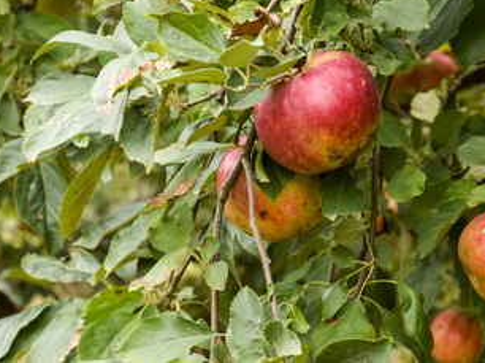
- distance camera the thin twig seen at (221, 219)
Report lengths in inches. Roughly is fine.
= 32
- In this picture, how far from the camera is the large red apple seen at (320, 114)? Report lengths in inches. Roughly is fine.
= 29
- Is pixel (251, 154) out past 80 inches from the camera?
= No
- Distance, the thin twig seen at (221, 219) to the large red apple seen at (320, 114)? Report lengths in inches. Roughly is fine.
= 5
